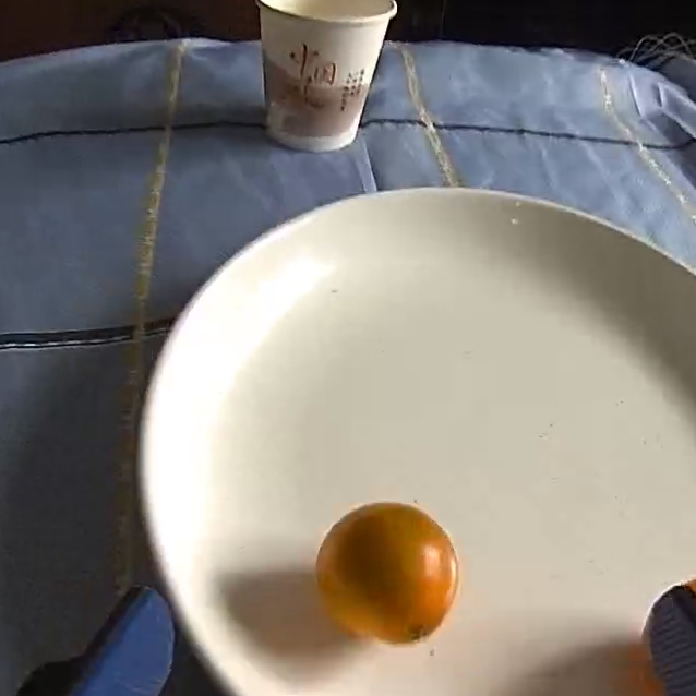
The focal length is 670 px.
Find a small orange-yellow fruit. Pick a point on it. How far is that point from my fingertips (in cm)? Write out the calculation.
Where the fingertips would meet: pixel (408, 593), depth ≈ 13.1 cm
Small orange-yellow fruit: pixel (385, 564), depth ≈ 16.1 cm
Ahead = object depth - fingertip depth = 16.1 - 13.1 = 3.0 cm
Right of the fingertips ≈ -0.6 cm
Down from the fingertips ≈ 0.1 cm
Total distance = sqrt(ahead^2 + right^2 + down^2) = sqrt(3.0^2 + (-0.6)^2 + 0.1^2) = 3.1 cm
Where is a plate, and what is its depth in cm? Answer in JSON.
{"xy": [501, 362], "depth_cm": 26.4}
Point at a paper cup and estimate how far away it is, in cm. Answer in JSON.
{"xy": [324, 27], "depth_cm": 28.2}
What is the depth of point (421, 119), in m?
0.39
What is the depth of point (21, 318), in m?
0.24
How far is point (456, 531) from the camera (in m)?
0.22
